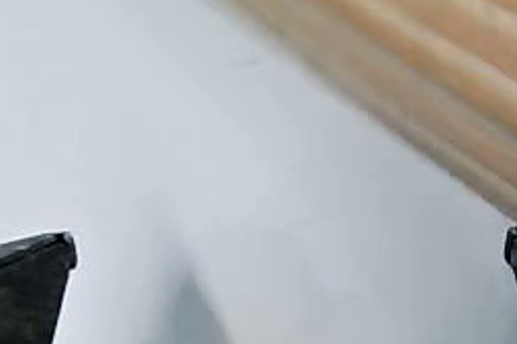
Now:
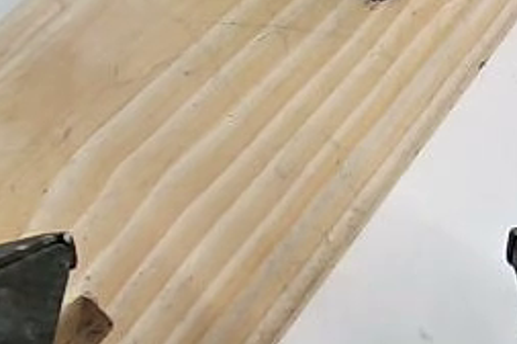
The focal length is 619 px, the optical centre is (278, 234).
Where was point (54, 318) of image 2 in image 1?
on the gripper
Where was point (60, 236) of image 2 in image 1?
on the gripper
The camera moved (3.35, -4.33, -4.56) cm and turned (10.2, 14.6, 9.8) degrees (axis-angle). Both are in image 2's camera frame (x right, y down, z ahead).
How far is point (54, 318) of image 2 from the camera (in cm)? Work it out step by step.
Match in image 1: it moves with the camera, so can't triangulate
Depth by eye: about 9.3 cm
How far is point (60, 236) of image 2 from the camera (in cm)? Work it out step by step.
Match in image 1: it moves with the camera, so can't triangulate
Depth by eye: about 9.7 cm
